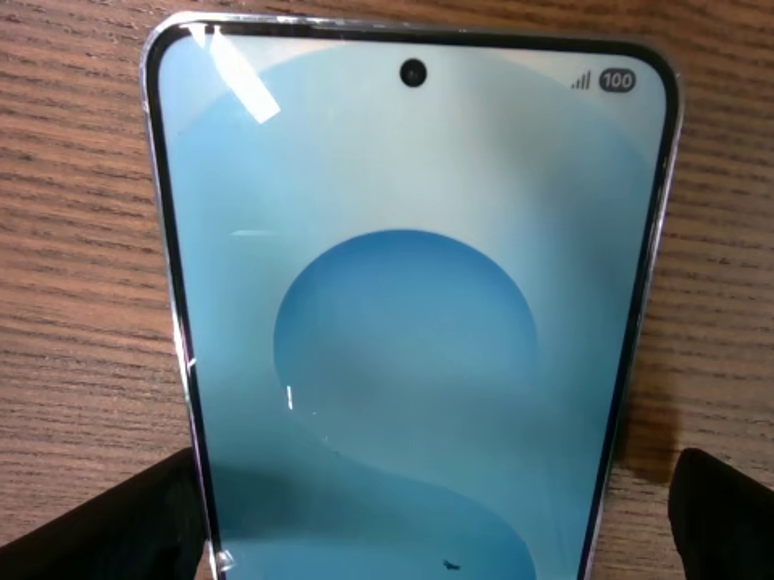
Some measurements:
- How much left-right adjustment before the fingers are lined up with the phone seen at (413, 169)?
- Left: 4 mm.
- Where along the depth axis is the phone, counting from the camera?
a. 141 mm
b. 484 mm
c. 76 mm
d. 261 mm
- c
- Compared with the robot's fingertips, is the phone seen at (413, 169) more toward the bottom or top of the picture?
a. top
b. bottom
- a
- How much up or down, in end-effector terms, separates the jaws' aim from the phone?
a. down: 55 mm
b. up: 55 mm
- b
